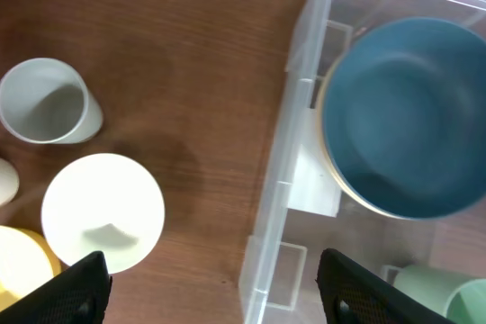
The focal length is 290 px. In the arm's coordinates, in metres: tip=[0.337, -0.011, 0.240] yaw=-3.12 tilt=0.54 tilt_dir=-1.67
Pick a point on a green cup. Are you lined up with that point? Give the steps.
Green cup: pixel (464, 297)
Going straight down, the gripper lands at: (200, 209)
Offset right in the picture ~ 0.282 m
Offset up in the picture ~ -0.091 m
Picture right, in the arm's axes = (cos(yaw), sin(yaw)) = (cos(-3.12), sin(-3.12)) = (-1.000, -0.022)
Picture up, in the arm's axes = (-sin(yaw), cos(yaw)) = (0.022, -1.000)
Move = offset right * picture right + offset up * picture up = 0.282 * (-1.000, -0.022) + (-0.091) * (0.022, -1.000) = (-0.284, 0.085) m
Target = tip + move = (0.337, -0.011) + (-0.284, 0.085) = (0.053, 0.074) m
Length of the move = sqrt((-0.284)**2 + 0.085**2) = 0.296 m
Lined up (within 0.02 m)? 0.296 >= 0.02, so no
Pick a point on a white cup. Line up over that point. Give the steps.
White cup: pixel (49, 112)
Going straight down, the gripper lands at: (200, 209)
Offset right in the picture ~ -0.171 m
Offset up in the picture ~ 0.108 m
Picture right, in the arm's axes = (cos(yaw), sin(yaw)) = (cos(-3.12), sin(-3.12)) = (-1.000, -0.022)
Picture up, in the arm's axes = (-sin(yaw), cos(yaw)) = (0.022, -1.000)
Move = offset right * picture right + offset up * picture up = -0.171 * (-1.000, -0.022) + 0.108 * (0.022, -1.000) = (0.173, -0.104) m
Target = tip + move = (0.337, -0.011) + (0.173, -0.104) = (0.510, -0.115) m
Length of the move = sqrt(0.173**2 + (-0.104)**2) = 0.202 m
Lined up already (within 0.02 m)? 0.202 >= 0.02, so no
